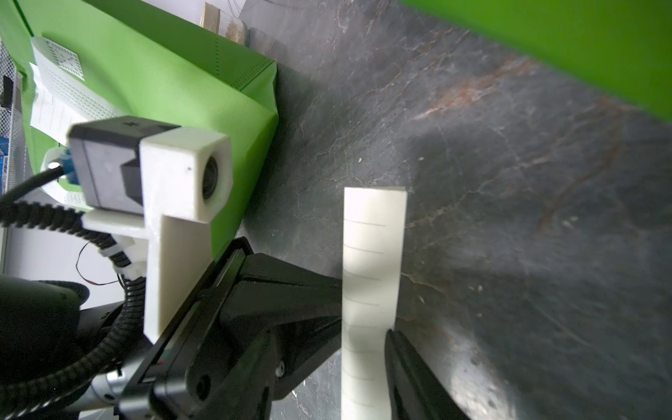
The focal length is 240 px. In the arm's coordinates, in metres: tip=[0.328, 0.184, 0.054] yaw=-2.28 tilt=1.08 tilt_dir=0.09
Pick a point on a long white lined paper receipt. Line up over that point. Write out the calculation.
Long white lined paper receipt: pixel (374, 209)
Spot straight below the gripper: (352, 337)
Offset right in the image ≈ 0.022 m
Offset up in the image ≈ 0.048 m
Image right, in the arm's axes = (cos(yaw), sin(yaw)) = (cos(-2.28), sin(-2.28)) = (-0.651, -0.759)
Image up, in the arm's axes = (-sin(yaw), cos(yaw)) = (0.759, -0.651)
Move = offset right * image right + offset up * image up = 0.022 * (-0.651, -0.759) + 0.048 * (0.759, -0.651) = (0.022, -0.048) m
Goal = tip + move = (0.328, 0.184) + (0.022, -0.048) = (0.350, 0.136) m
Length of the move = sqrt(0.022^2 + (-0.048)^2) = 0.053 m
Lined up before moving (within 0.02 m)? 0.053 >= 0.02, so no
